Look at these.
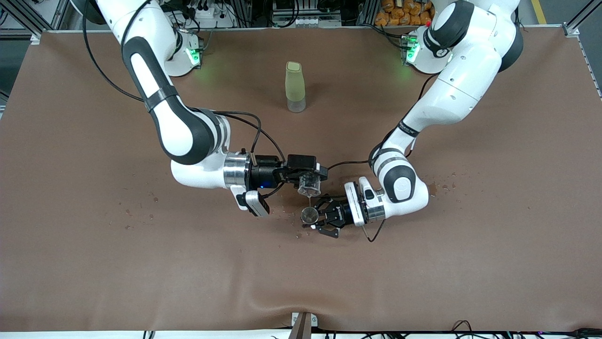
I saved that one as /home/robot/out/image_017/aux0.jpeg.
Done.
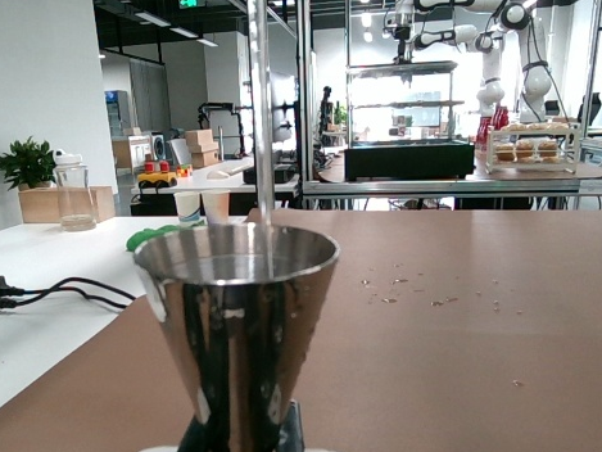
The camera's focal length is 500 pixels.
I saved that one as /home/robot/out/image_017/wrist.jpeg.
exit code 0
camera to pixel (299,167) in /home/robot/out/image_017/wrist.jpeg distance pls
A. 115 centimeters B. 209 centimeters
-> B
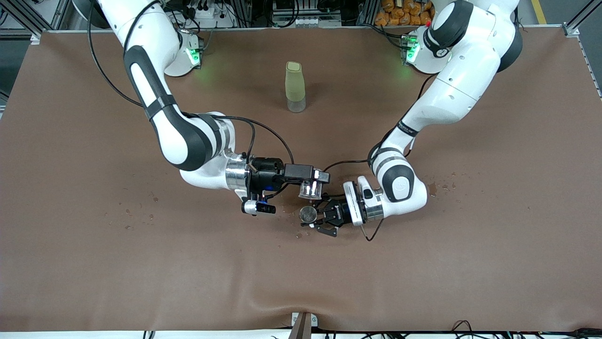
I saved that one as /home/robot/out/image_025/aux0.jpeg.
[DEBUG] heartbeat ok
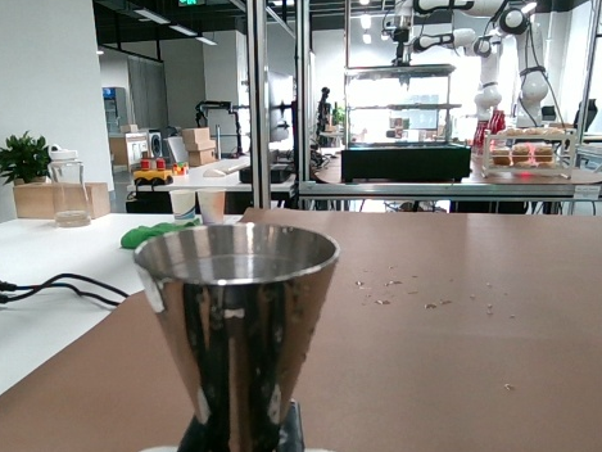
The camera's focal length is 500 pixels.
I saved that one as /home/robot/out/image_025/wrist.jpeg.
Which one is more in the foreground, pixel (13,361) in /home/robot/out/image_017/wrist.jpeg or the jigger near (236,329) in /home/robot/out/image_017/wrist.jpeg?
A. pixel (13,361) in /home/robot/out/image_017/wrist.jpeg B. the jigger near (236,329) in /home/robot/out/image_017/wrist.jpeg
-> B
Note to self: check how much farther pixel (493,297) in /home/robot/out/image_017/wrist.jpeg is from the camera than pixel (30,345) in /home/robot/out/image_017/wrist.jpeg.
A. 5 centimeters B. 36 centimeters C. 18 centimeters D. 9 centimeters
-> D
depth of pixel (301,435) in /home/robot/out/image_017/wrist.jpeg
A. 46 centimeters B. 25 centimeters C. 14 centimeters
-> C
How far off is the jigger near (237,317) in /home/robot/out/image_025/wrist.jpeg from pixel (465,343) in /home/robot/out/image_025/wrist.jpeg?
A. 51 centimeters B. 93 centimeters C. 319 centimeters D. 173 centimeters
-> A
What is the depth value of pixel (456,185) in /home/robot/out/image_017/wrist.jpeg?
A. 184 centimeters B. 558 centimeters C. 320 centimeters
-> A
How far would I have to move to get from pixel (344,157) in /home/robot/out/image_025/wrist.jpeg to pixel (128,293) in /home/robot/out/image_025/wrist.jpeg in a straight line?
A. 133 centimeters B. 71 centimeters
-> A
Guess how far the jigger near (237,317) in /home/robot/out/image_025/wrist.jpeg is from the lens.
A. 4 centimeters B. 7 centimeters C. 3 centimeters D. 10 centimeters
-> D
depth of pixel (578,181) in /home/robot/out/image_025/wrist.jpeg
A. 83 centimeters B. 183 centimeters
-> B
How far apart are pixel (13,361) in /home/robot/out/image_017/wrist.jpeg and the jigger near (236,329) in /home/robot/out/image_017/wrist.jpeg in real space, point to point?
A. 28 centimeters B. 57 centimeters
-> B
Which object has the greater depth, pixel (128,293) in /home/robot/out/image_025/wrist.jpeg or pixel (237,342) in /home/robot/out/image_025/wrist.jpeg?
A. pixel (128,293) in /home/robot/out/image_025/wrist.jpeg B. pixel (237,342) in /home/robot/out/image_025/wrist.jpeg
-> A
